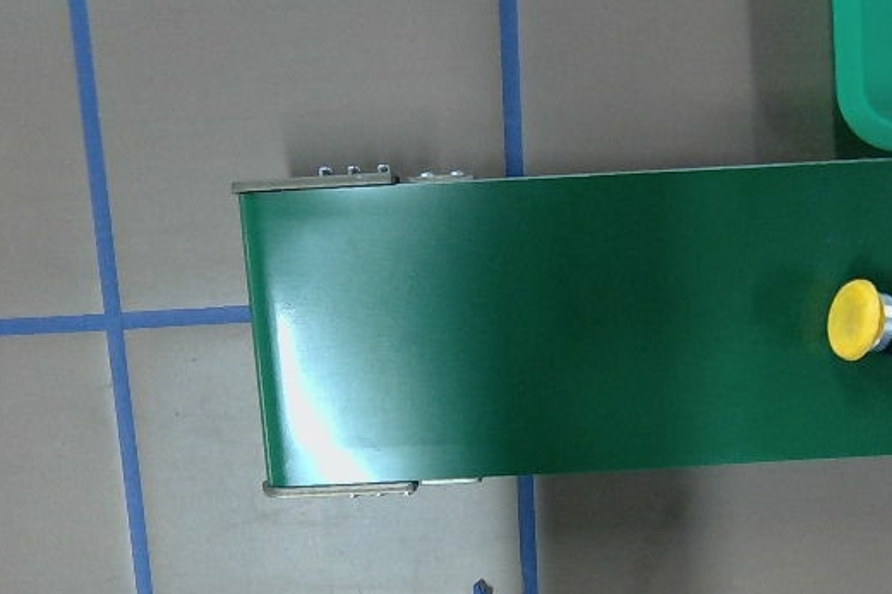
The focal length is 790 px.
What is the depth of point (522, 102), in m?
0.449
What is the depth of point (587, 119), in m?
0.450
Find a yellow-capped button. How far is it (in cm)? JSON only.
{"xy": [855, 321], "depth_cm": 37.4}
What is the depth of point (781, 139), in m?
0.452
